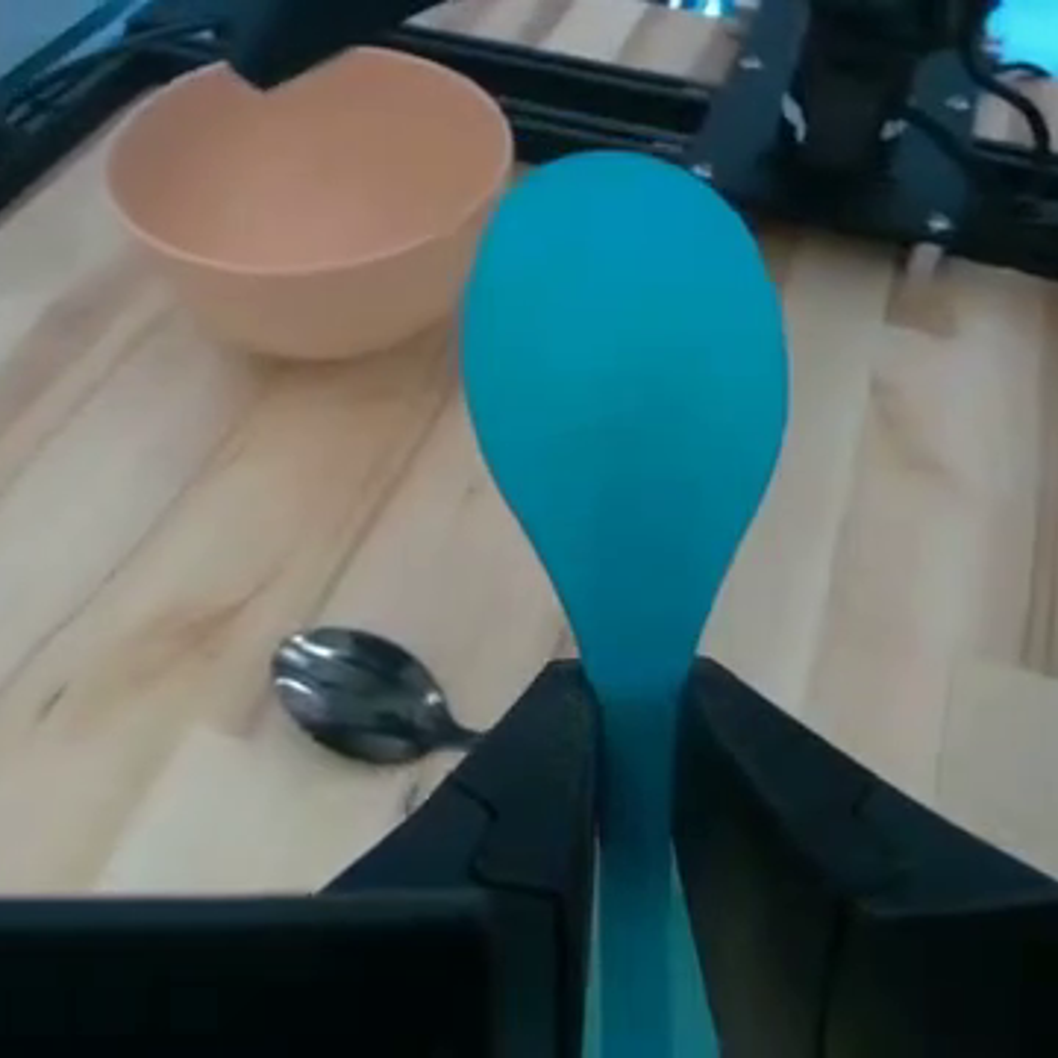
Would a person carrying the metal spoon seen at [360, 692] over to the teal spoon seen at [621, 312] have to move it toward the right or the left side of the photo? right
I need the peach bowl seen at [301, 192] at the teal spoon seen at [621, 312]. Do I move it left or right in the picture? right
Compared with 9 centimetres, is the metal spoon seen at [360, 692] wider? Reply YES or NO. NO
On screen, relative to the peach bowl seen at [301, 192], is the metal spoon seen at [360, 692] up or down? down
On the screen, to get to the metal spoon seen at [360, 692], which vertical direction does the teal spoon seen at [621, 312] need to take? down
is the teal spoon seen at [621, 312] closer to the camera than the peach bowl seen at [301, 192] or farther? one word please closer
